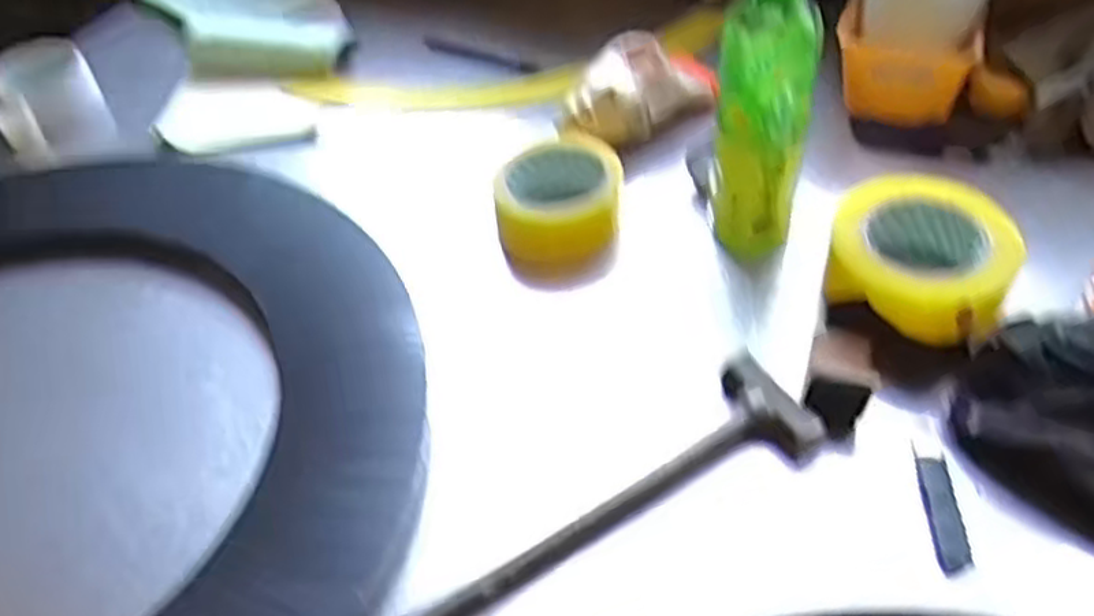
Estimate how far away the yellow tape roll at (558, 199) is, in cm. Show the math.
Opposite edges: (559, 133), (559, 284)
Real size across the view ≈ 11.6 cm
Size in the image = 284 - 133 = 151 px
Focal length ≈ 950 px
Depth = focal length × real size / size in the image = 950 × 11.6 / 151 = 73.0 cm
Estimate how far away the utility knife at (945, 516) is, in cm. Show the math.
Opposite edges: (924, 442), (959, 573)
Real size across the view ≈ 7.6 cm
Size in the image = √((959 - 924)² + (573 - 442)²) = 136 px
Depth = focal length × real size / size in the image = 950 × 7.6 / 136 = 53.1 cm
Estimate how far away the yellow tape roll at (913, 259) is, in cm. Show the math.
Opposite edges: (827, 258), (1026, 258)
Real size across the view ≈ 13.4 cm
Size in the image = 1026 - 827 = 199 px
Depth = focal length × real size / size in the image = 950 × 13.4 / 199 = 64.0 cm
